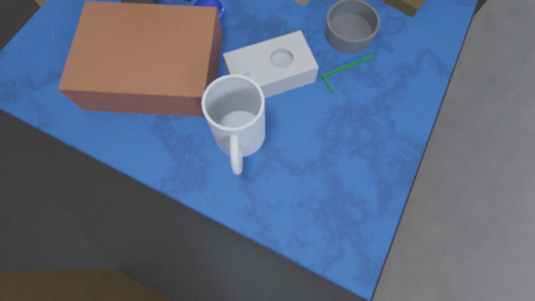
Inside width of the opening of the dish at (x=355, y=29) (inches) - 2.8 inches
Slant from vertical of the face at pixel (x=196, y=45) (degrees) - 90°
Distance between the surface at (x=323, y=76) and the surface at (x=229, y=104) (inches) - 5.8 inches
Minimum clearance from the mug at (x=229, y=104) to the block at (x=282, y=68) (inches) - 0.3 inches
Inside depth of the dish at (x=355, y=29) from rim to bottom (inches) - 1.0 inches
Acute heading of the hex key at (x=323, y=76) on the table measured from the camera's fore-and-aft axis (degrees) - 66°
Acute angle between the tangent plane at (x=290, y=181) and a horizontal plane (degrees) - 0°
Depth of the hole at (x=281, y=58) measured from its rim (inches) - 0.4 inches
